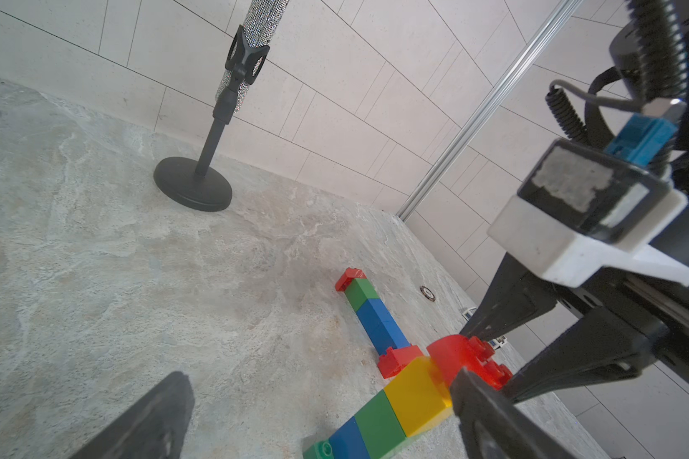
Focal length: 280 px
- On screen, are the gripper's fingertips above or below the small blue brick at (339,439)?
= above
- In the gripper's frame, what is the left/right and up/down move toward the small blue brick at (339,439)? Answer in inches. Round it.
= 1 to the right, 7 down
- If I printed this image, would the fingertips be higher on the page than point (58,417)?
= yes
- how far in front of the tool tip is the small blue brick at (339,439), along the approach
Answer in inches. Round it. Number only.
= 3
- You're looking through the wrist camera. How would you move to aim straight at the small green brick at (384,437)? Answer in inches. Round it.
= 2 to the right, 5 down
